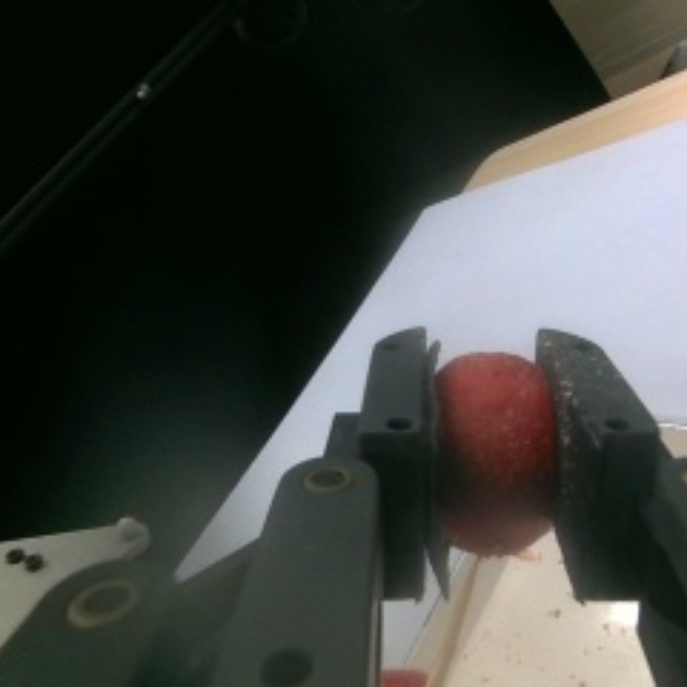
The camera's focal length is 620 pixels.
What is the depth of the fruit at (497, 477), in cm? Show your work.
Actual size: about 3.3 cm
Opposite edges: (495, 352), (499, 553)
Size in the image = sqrt((499 - 495)^2 + (553 - 352)^2) = 201 px
Distance = focal length * actual size / size in the image = 620 * 3.3 / 201 = 10.2 cm
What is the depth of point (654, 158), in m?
0.38
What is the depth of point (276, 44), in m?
1.12
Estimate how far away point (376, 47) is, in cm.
116.4
